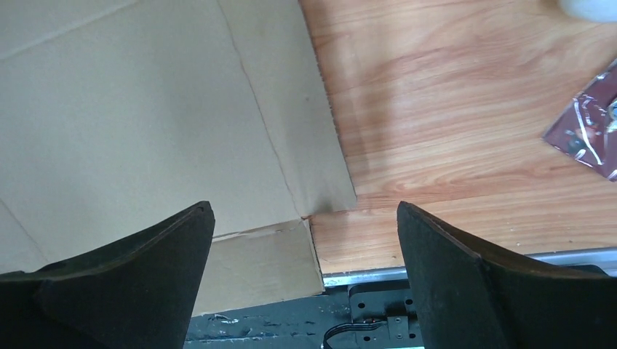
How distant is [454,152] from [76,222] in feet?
1.06

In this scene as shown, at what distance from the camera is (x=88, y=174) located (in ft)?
0.84

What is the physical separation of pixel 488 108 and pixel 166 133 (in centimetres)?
22.9

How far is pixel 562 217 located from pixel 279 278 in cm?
22.7

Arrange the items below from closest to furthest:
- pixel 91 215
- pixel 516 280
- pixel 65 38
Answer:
1. pixel 516 280
2. pixel 65 38
3. pixel 91 215

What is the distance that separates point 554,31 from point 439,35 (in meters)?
0.07

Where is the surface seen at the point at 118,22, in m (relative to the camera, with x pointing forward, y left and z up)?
(0.208, 0.126, 0.101)

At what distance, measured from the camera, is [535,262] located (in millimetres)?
79

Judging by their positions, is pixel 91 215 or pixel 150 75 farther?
pixel 91 215

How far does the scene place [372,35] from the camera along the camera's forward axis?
0.20 metres

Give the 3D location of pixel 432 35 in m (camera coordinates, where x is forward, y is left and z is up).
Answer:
(0.194, -0.080, 0.086)

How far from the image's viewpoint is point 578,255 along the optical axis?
0.793ft

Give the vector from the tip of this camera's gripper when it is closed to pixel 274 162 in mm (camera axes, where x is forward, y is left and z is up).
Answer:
(87, 17, 26)

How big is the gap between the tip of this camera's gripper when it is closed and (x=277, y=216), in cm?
10.8

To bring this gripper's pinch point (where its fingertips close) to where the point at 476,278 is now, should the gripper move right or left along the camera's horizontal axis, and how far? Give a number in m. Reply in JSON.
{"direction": "right", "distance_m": 0.050}

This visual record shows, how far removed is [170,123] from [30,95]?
0.361 feet

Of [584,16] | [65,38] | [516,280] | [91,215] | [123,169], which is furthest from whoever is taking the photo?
[91,215]

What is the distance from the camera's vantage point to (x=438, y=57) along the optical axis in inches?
7.80

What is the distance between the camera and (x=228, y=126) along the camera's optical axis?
23.0cm

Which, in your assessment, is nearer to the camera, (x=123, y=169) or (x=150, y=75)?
(x=150, y=75)

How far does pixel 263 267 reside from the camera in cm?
27.4

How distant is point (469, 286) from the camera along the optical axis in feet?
0.27

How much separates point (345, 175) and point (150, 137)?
151 mm

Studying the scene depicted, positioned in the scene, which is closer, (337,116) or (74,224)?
(337,116)

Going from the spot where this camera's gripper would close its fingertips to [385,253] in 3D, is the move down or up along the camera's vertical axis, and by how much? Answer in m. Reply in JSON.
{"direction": "down", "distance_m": 0.049}

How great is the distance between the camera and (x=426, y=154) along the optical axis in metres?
0.22

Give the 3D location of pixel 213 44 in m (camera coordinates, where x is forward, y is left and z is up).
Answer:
(0.208, 0.062, 0.086)
